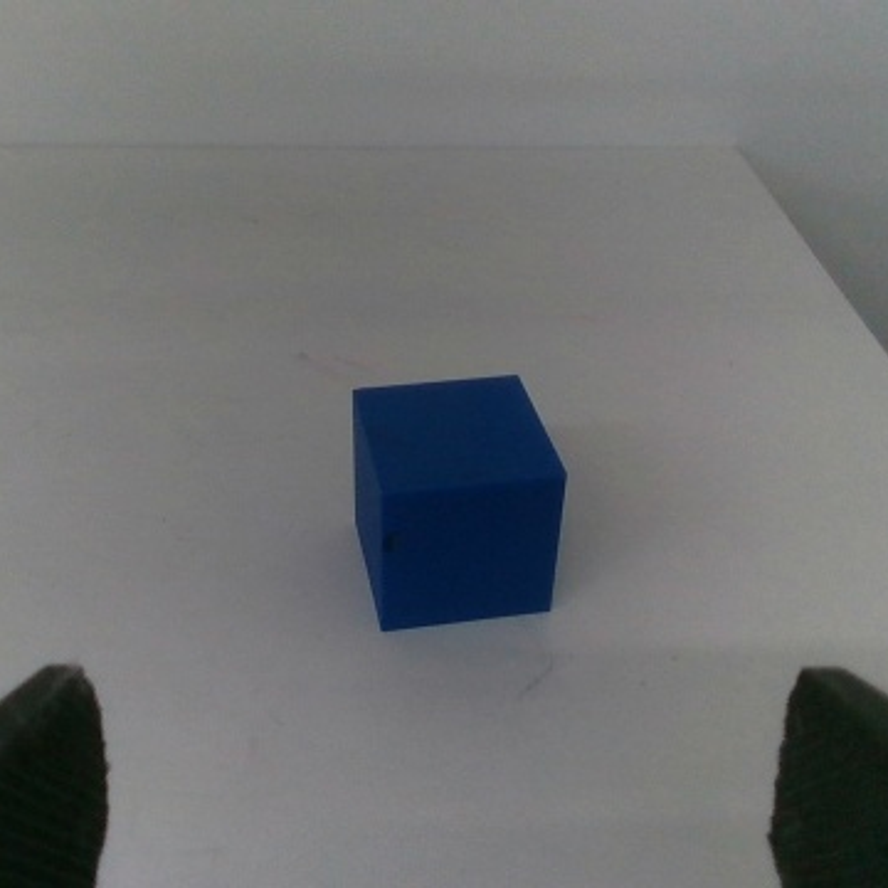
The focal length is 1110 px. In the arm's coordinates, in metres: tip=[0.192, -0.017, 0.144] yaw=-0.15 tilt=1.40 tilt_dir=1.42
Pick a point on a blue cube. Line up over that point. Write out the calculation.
Blue cube: pixel (462, 477)
Going straight down, the gripper lands: below the picture
Gap right in the picture ≈ 0.012 m
Gap up in the picture ≈ 0.160 m
Picture right, in the arm's axes = (cos(yaw), sin(yaw)) = (cos(-0.15), sin(-0.15)) = (0.989, -0.149)
Picture up, in the arm's axes = (-sin(yaw), cos(yaw)) = (0.149, 0.989)
Move = gap right × picture right + gap up × picture up = 0.012 × (0.989, -0.149) + 0.160 × (0.149, 0.989) = (0.036, 0.156) m
Goal = tip + move = (0.192, -0.017) + (0.036, 0.156) = (0.228, 0.139) m
Length of the move = √(0.036² + 0.156²) = 0.160 m
Already lined up (within 0.02 m)? 0.160 ≥ 0.02, so no
